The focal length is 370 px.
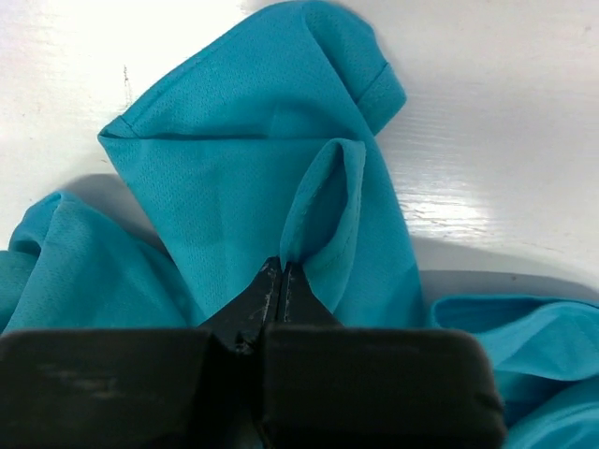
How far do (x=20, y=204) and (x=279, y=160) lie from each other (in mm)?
123

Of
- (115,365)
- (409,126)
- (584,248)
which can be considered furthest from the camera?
(584,248)

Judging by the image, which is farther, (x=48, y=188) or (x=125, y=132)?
(x=48, y=188)

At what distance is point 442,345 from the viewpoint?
0.03m

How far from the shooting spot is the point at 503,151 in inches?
6.45

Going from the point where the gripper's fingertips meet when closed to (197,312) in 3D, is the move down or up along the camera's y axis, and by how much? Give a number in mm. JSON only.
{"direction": "down", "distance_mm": 23}

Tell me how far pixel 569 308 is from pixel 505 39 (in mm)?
135

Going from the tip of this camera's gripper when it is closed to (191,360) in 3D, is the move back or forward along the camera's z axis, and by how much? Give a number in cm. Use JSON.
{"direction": "back", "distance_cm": 11.4}

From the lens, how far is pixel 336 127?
0.14 meters

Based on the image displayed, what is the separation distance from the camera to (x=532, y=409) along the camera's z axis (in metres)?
0.23

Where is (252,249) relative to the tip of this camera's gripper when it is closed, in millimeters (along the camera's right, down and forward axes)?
(-14, -7, 9)

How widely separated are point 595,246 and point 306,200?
163mm

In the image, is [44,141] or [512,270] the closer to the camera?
[44,141]

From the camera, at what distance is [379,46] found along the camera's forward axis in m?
0.14

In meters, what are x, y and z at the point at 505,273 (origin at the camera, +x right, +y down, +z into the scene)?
(0.112, 0.025, 0.198)

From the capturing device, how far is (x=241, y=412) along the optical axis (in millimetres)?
61

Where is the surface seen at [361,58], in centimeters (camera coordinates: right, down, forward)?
(2.2, -6.1, 13.1)

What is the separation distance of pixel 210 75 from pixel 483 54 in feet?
0.35

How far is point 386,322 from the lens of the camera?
0.598 feet

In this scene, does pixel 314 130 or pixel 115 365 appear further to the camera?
pixel 314 130

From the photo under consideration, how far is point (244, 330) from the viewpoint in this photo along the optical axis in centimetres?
7.8

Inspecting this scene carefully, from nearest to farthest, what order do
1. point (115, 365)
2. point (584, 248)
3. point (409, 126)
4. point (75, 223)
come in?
point (115, 365)
point (75, 223)
point (409, 126)
point (584, 248)

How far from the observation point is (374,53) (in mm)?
131

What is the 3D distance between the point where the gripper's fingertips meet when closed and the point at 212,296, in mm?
39

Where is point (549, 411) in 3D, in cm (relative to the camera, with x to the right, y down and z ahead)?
(14.7, 10.8, 21.4)

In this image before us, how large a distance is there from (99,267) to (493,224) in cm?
17.9

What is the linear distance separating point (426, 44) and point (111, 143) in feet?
0.42
